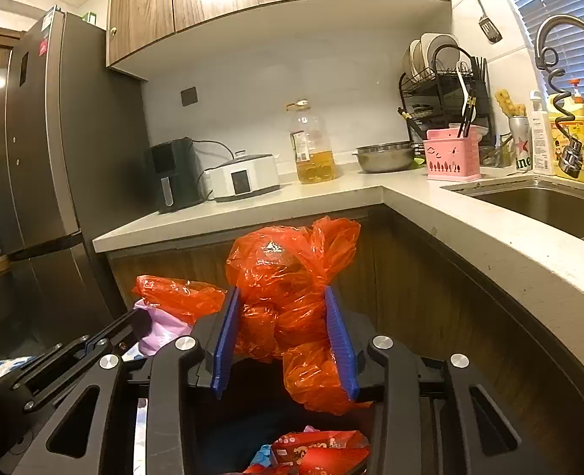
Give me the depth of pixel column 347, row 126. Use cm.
114.7 cm

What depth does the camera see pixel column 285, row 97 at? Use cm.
112.1 cm

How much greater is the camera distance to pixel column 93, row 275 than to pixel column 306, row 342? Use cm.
61.8 cm

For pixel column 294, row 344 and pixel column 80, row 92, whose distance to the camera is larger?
pixel column 80, row 92

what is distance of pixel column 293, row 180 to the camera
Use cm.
120.1 cm

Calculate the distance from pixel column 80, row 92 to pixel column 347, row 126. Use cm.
119.0 cm

